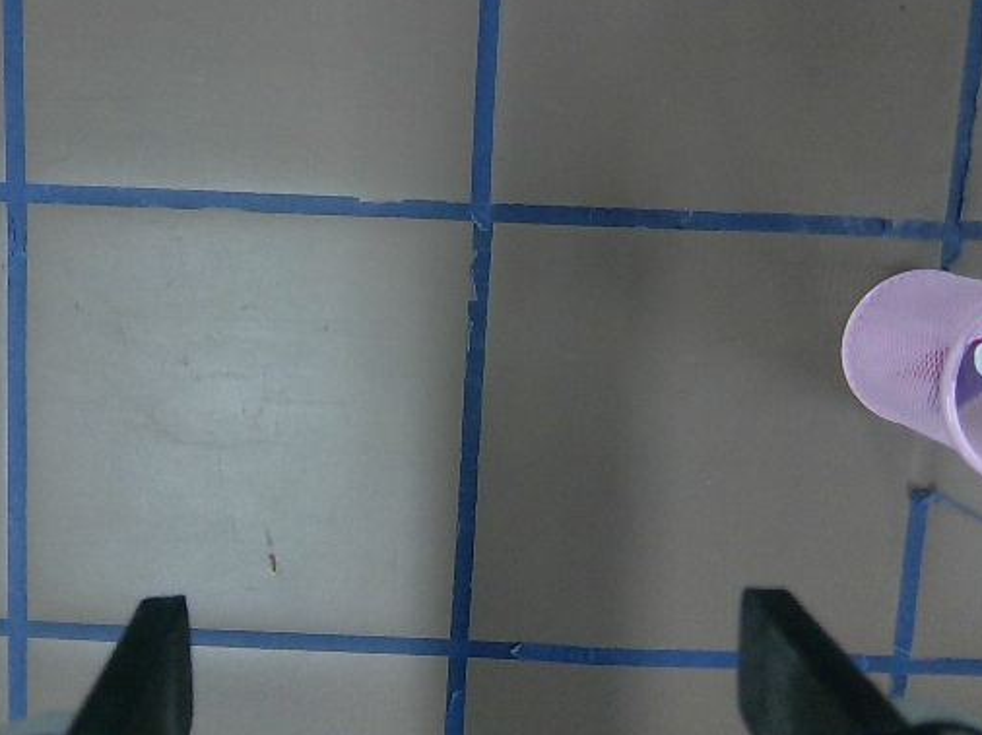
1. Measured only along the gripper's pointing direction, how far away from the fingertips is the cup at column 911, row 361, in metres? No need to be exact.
About 0.25m
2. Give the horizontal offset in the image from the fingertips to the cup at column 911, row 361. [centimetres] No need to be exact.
Right: 22cm
